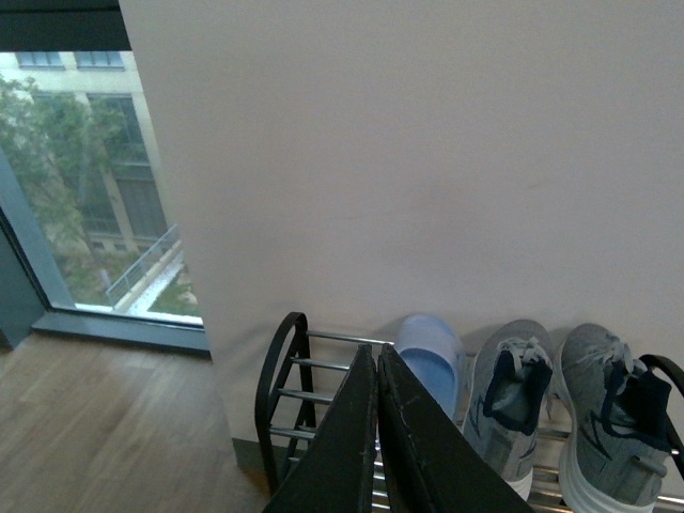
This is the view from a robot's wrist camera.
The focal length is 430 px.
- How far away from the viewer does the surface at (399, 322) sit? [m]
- ~0.654 metres.
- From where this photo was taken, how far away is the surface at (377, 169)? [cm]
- ~53.0 centimetres.
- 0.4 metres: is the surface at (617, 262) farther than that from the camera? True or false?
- True.
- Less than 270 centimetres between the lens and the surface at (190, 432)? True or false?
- True.
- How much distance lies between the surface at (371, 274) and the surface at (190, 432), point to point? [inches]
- ~31.0 inches.
